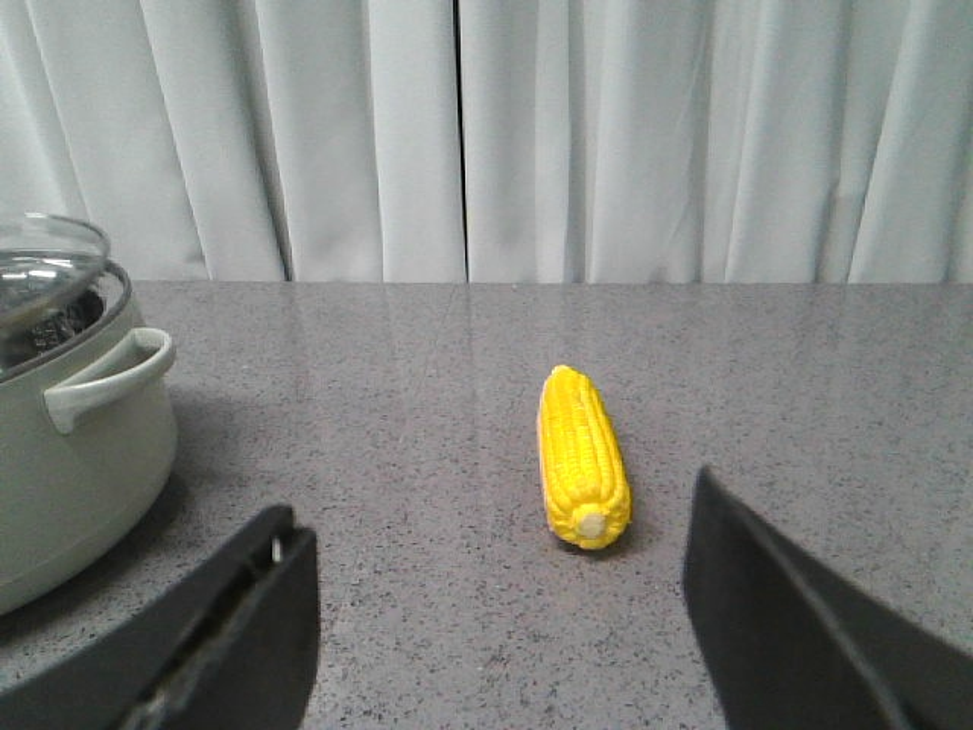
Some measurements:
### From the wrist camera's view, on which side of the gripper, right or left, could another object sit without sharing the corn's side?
left

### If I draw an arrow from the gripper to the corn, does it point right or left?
right

